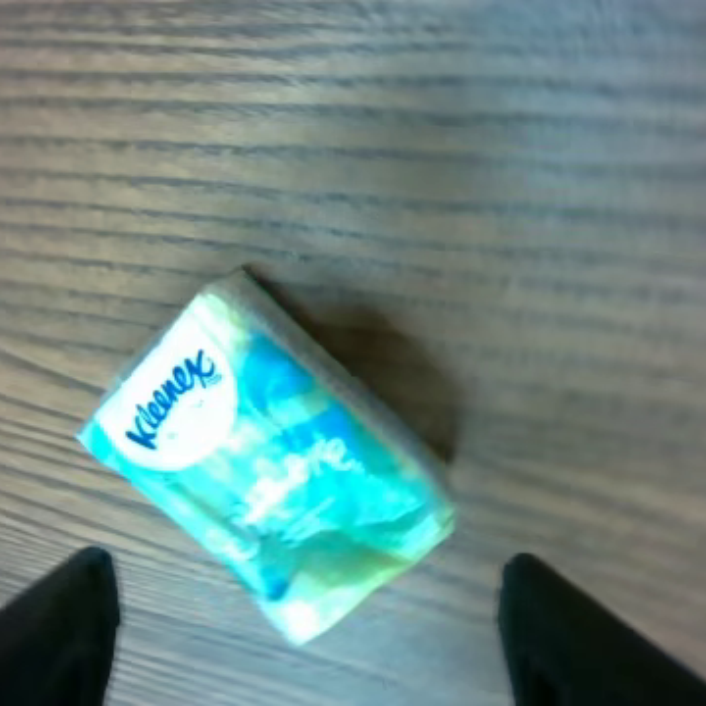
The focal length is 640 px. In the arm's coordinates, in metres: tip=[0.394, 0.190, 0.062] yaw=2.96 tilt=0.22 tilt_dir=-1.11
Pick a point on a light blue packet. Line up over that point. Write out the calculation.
Light blue packet: at (238, 428)
Spot straight below the gripper: (338, 471)
Error right in the image ≈ -0.021 m
Error up in the image ≈ 0.008 m
Image right, in the arm's axes = (cos(yaw), sin(yaw)) = (cos(2.96), sin(2.96)) = (-0.984, 0.181)
Image up, in the arm's axes = (-sin(yaw), cos(yaw)) = (-0.181, -0.984)
Move = error right * image right + error up * image up = -0.021 * (-0.984, 0.181) + 0.008 * (-0.181, -0.984) = (0.019, -0.012) m
Target = tip + move = (0.394, 0.190) + (0.019, -0.012) = (0.413, 0.178) m
Distance to move = sqrt(0.019^2 + (-0.012)^2) = 0.022 m
Already lined up (within 0.02 m)? 0.022 >= 0.02, so no
